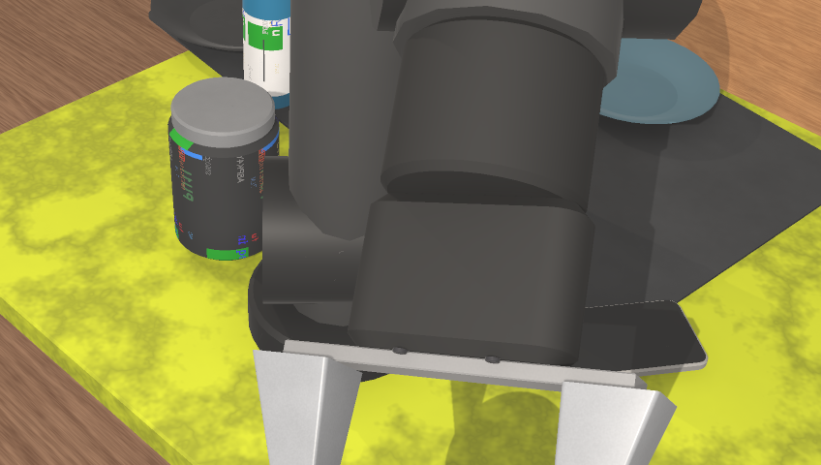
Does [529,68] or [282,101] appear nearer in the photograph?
[529,68]

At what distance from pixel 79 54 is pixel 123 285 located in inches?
63.49

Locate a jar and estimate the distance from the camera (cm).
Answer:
[221,165], 87.0 cm

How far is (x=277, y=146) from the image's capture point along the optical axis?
90.4cm

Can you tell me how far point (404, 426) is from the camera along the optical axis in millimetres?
822

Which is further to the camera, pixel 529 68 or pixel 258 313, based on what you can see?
pixel 258 313

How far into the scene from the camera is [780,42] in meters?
1.435

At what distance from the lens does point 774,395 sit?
874 mm

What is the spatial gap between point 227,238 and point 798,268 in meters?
0.495

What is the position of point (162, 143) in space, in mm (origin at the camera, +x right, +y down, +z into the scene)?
(-232, -83, 1057)

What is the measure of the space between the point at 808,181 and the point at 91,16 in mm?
1847

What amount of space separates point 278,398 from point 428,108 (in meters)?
0.115

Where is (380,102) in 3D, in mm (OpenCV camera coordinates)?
(-19, -81, 704)

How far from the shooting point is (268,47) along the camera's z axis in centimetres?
106.3

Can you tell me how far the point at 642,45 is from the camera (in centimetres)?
123.0

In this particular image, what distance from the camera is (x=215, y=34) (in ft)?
3.933

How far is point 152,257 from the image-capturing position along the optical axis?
36.91 inches

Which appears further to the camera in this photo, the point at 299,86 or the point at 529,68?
the point at 299,86
